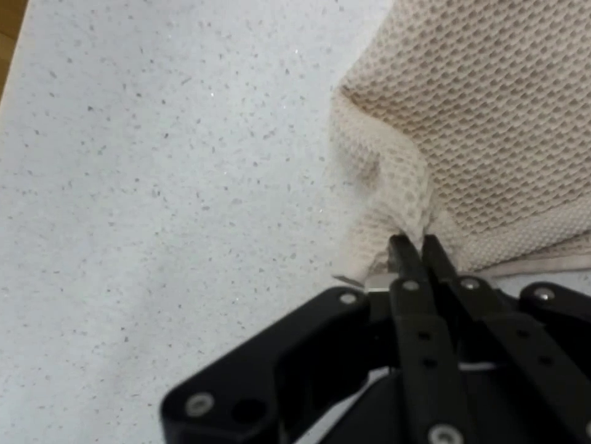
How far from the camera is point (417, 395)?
0.254 feet

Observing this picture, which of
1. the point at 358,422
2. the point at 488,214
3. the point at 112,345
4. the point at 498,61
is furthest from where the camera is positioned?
the point at 112,345

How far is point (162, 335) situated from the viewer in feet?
0.901

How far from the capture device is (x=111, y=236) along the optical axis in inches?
10.44

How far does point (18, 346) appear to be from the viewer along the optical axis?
0.290 m

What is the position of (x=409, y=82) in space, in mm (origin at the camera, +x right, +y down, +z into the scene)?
(52, -64, 202)

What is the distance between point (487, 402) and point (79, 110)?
246 millimetres

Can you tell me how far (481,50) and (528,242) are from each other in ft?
0.317

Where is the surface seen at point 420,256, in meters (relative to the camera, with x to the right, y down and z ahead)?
(0.043, 0.012, 0.153)

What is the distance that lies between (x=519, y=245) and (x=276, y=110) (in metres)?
0.143

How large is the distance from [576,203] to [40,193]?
287mm

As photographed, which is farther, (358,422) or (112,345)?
(112,345)

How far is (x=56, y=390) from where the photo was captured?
0.962 ft

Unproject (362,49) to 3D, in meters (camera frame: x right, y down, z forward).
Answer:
(0.034, -0.086, 0.222)

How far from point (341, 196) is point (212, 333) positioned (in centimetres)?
11.2

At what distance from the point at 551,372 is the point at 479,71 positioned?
0.515 ft

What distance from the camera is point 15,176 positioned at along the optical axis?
0.872 feet

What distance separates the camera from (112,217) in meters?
0.263

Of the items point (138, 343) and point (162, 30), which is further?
point (138, 343)

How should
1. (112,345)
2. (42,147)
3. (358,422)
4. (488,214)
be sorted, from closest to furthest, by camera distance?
(358,422), (488,214), (42,147), (112,345)

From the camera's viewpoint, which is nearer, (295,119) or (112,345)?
(295,119)

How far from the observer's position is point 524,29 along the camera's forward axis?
0.192m

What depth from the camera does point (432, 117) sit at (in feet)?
0.687
